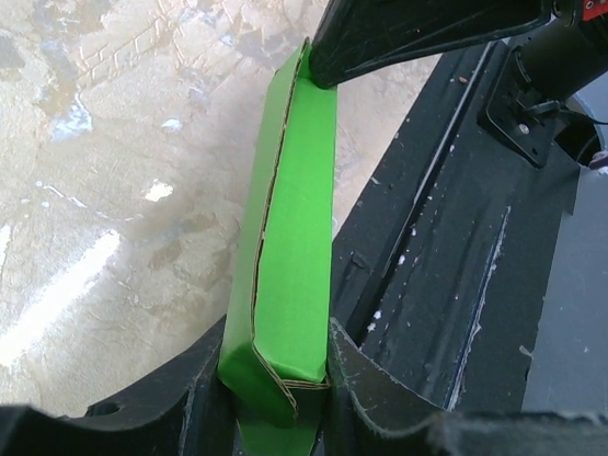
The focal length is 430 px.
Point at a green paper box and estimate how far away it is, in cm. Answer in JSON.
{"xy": [273, 348], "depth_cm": 10.1}
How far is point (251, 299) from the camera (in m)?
0.105
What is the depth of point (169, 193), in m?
0.211
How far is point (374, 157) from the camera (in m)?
0.284
